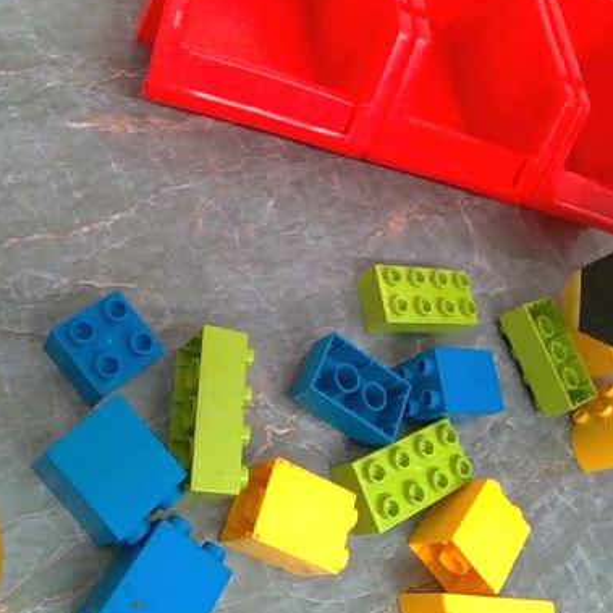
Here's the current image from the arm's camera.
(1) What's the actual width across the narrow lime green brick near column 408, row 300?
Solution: 34 mm.
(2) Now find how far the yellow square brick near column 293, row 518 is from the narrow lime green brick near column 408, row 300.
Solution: 134 mm.
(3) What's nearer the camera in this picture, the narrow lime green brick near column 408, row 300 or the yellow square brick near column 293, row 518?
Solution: The yellow square brick.
